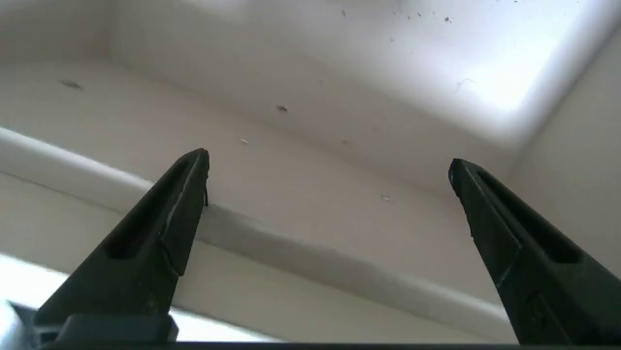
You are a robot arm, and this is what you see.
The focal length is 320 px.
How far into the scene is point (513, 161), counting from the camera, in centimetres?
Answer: 25.0 centimetres.
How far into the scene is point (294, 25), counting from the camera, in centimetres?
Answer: 21.7 centimetres.
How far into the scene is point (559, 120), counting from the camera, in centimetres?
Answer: 22.4 centimetres.
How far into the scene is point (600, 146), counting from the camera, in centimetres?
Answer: 19.0 centimetres.
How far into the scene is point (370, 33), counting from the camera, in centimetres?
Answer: 22.0 centimetres.
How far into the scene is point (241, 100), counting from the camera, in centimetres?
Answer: 23.4 centimetres.
